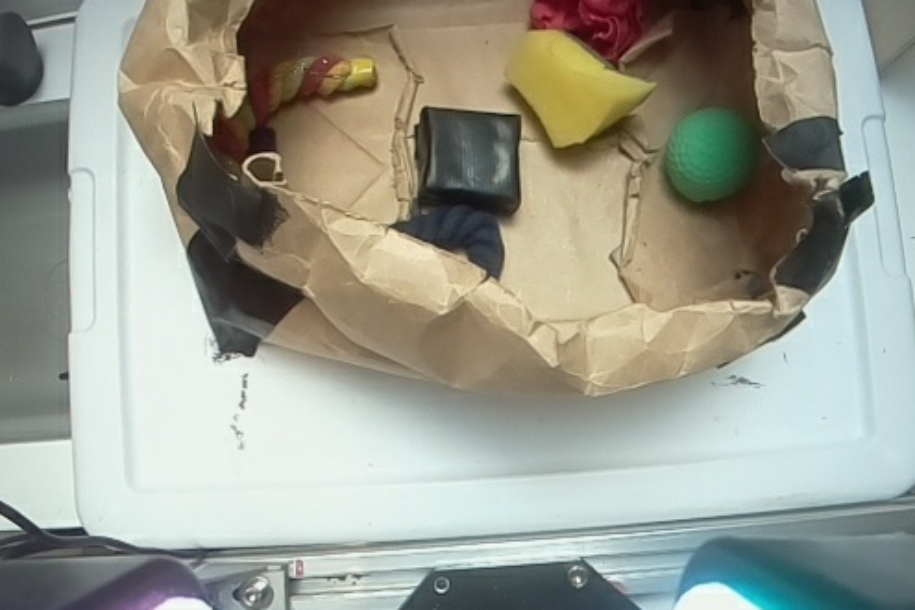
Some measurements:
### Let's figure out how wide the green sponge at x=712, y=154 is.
Just about 3.9 cm.

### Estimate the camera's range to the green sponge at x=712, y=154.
That's 26.8 cm.

